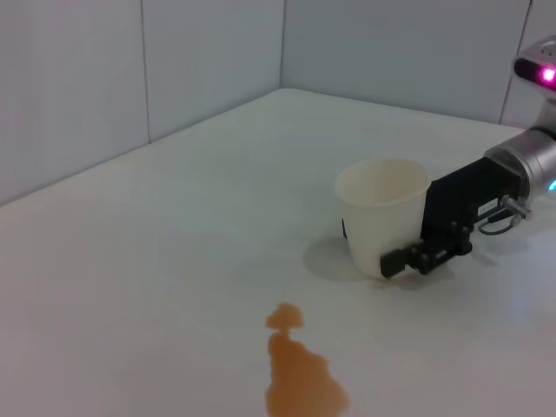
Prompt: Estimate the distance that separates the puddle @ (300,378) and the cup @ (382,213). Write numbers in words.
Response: Five inches.

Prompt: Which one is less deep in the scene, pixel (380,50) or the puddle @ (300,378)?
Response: The puddle @ (300,378).

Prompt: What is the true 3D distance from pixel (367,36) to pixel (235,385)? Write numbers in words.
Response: Twenty-eight inches.

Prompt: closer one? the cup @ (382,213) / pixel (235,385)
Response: Pixel (235,385).

